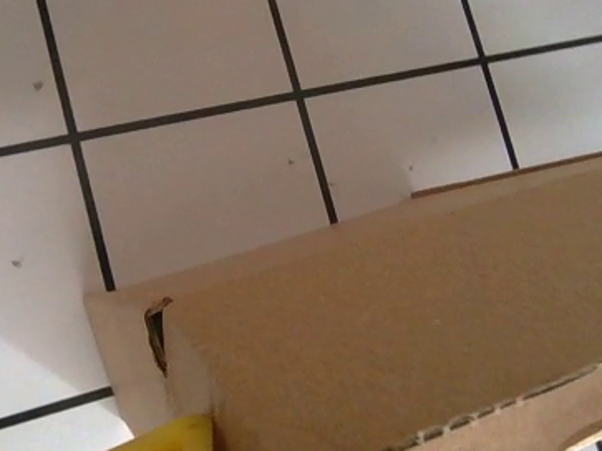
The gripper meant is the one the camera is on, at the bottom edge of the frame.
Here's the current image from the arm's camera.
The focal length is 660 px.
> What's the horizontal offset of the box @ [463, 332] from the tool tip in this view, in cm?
right: 3.2
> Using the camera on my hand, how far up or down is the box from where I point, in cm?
up: 1.8
